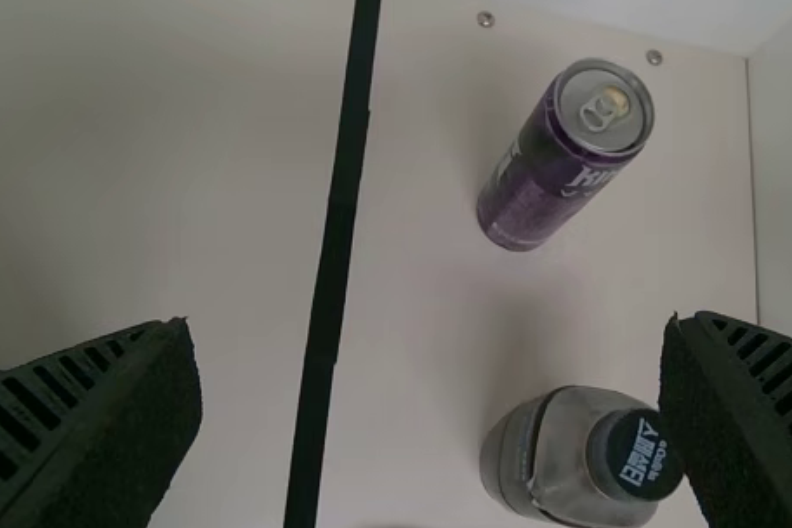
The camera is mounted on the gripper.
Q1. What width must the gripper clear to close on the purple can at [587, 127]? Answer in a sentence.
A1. In reality, the purple can at [587, 127] is 5 cm wide.

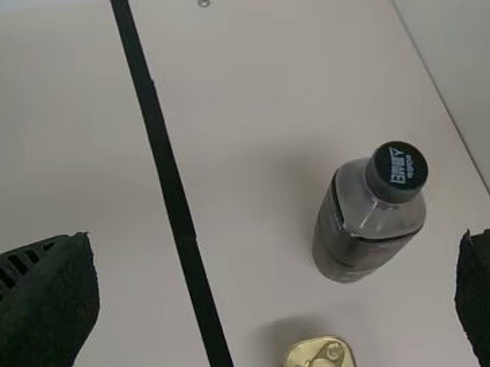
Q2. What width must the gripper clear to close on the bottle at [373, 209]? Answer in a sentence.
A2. In reality, the bottle at [373, 209] is 7 cm wide.

